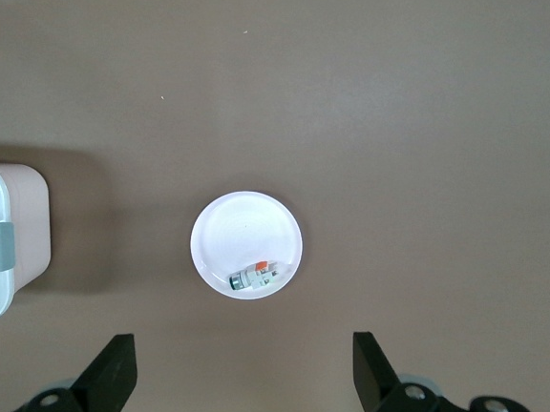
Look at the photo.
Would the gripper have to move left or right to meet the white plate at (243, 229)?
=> Left.
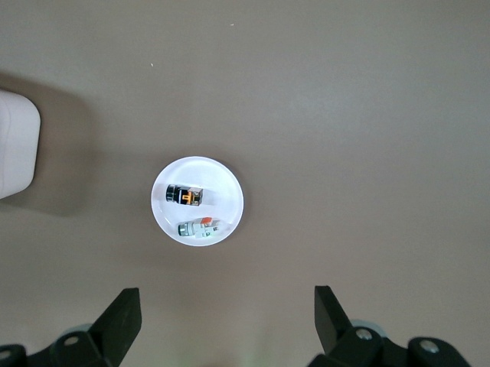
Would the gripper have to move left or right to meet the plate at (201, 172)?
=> Left.
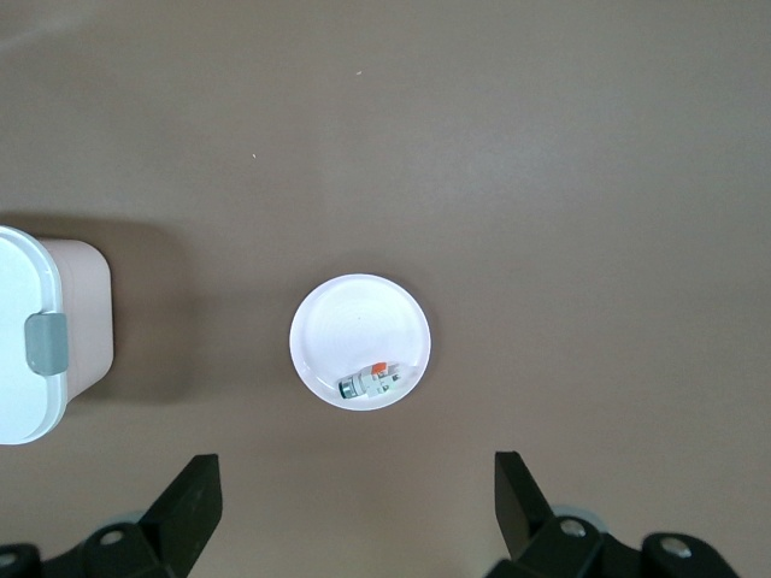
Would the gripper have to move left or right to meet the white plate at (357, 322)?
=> Left.
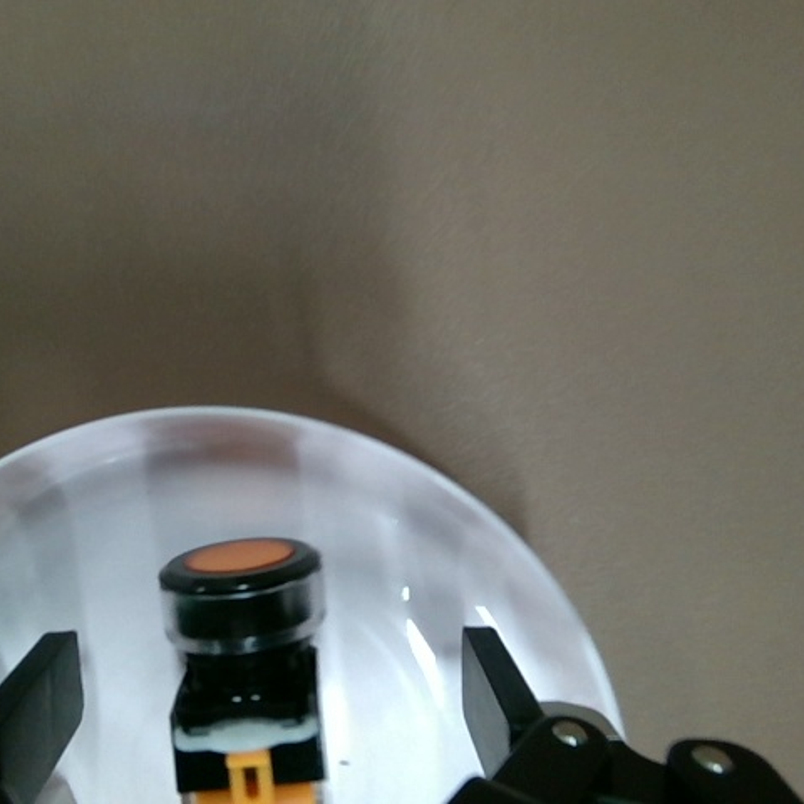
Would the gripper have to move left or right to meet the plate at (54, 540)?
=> Left.
